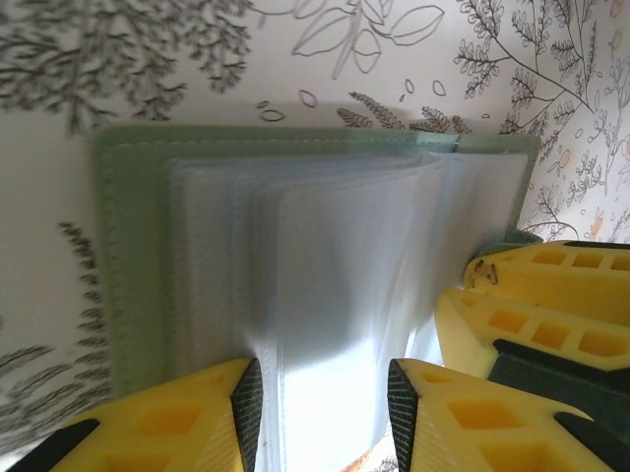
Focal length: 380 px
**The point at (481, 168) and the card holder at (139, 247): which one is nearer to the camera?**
The card holder at (139, 247)

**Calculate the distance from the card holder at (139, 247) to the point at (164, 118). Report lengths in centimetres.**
2.7 centimetres

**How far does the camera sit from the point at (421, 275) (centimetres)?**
13.4 centimetres

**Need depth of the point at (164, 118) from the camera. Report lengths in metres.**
0.075 metres

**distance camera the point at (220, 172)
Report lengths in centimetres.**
8.2 centimetres

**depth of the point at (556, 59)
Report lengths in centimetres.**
14.8 centimetres

